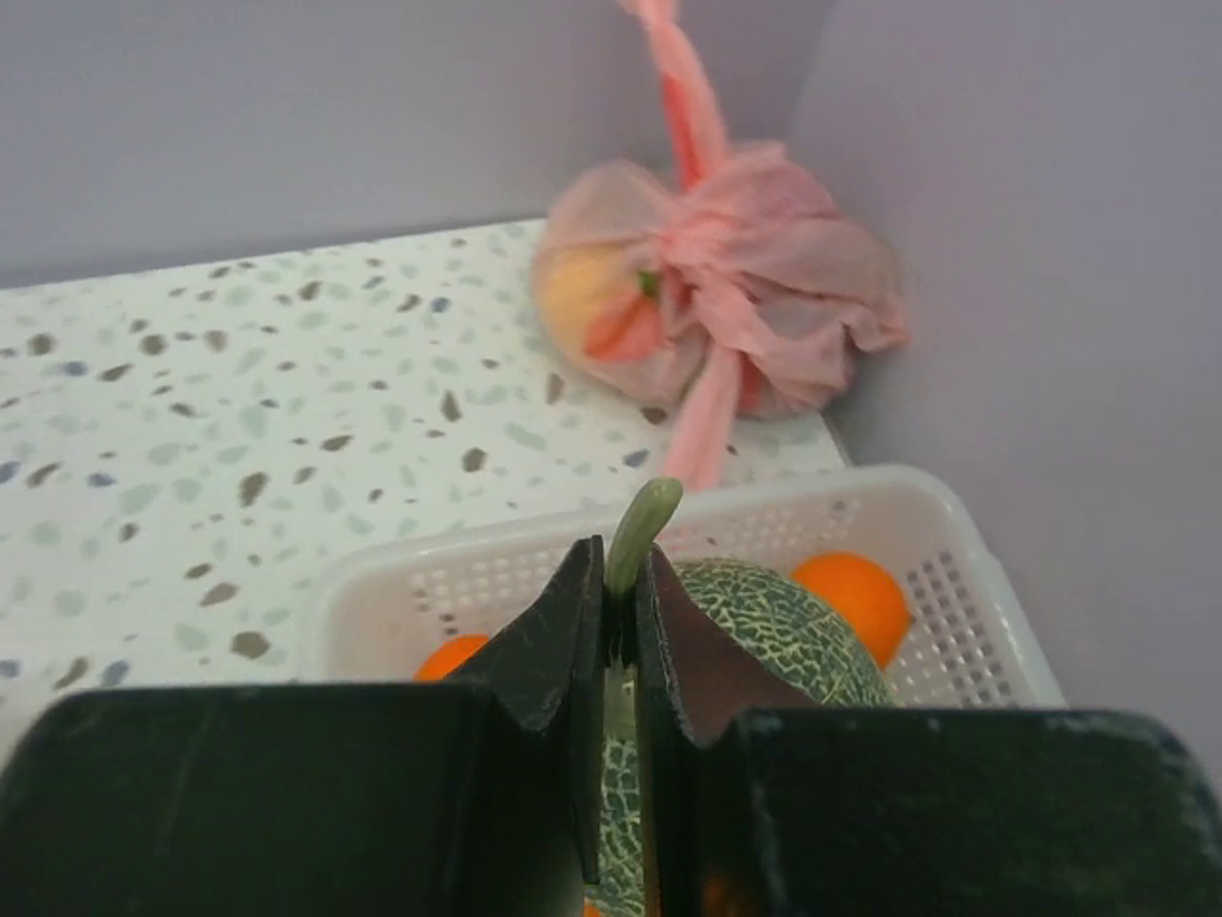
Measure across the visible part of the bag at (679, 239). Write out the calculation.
Physical size ≈ 18.9 cm
Endpoints: (557, 343), (783, 152)
Apparent size = √((783 − 557)² + (343 − 152)²) = 296 px
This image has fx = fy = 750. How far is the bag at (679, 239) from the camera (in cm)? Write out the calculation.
Depth = focal length × physical size ÷ apparent size = 750 × 18.9 ÷ 296 = 47.9 cm
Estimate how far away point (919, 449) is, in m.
0.520
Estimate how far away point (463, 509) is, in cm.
48.7
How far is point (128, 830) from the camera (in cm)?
3.0
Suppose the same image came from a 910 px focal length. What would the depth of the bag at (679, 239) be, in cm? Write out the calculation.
Depth = focal length × physical size ÷ apparent size = 910 × 18.9 ÷ 296 = 58.1 cm
